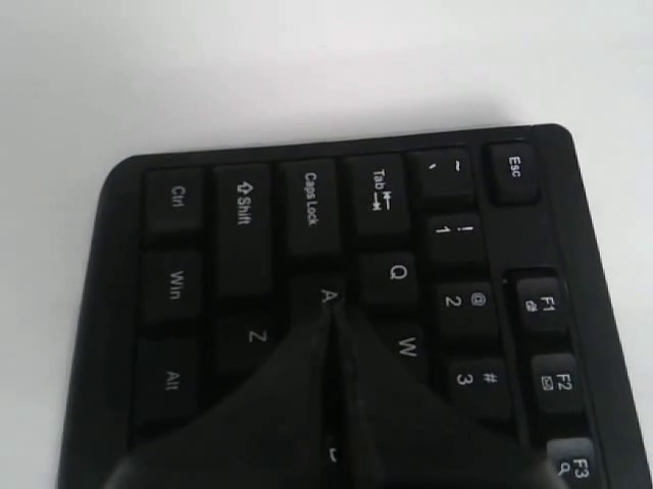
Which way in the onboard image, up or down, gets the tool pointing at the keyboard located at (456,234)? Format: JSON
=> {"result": "up"}
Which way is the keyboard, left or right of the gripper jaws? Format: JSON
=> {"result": "right"}
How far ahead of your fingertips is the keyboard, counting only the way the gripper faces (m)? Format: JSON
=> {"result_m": 0.024}
